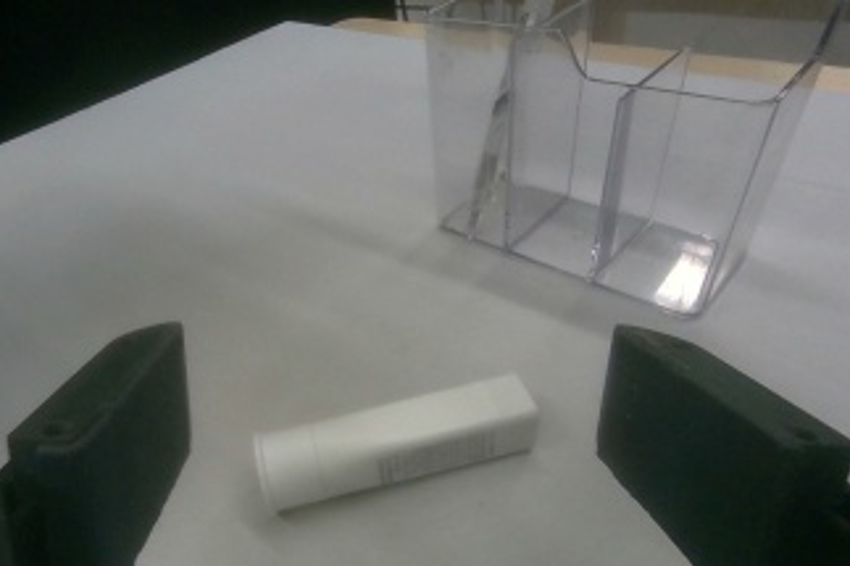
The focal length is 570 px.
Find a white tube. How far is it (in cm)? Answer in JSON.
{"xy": [459, 427], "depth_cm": 17.6}
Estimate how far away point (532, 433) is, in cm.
18.1
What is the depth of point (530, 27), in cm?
19.9
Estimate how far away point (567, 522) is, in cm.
17.0
